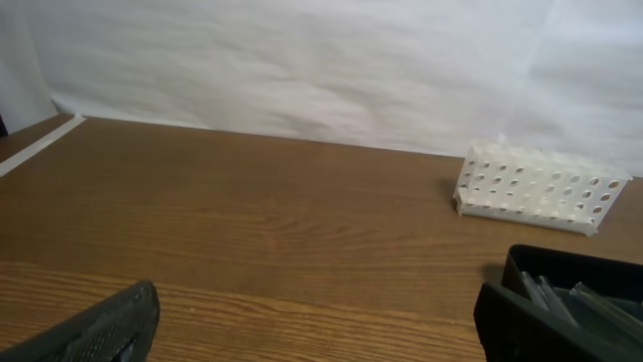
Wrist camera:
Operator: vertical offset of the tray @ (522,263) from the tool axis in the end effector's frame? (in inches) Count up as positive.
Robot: -6.0
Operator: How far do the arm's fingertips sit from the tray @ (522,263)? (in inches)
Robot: 13.0
